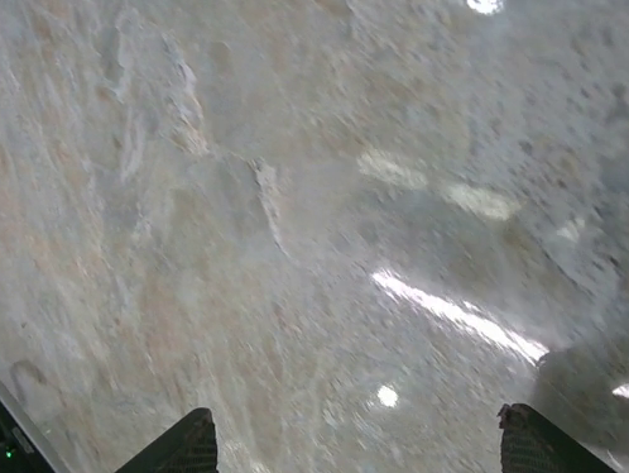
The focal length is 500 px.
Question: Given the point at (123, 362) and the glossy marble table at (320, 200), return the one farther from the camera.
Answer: It would be the point at (123, 362).

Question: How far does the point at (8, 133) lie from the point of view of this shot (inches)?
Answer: It's roughly 10.2 in from the lens.

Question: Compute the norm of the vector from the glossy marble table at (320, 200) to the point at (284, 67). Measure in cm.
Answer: My estimate is 3.1 cm.

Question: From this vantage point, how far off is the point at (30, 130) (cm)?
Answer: I'd say 23.6 cm.

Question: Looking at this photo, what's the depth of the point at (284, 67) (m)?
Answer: It's about 0.114 m away.

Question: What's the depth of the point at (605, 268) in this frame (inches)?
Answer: The point at (605, 268) sits about 3.0 in away.

